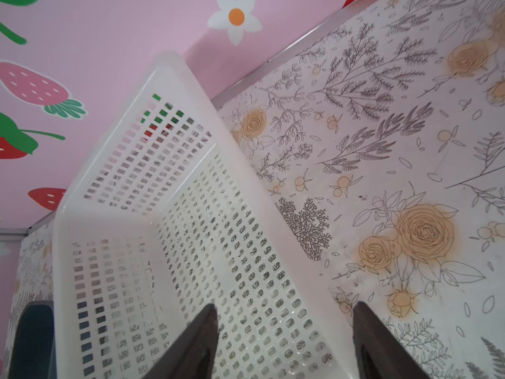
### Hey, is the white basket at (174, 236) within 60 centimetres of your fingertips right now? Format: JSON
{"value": true}

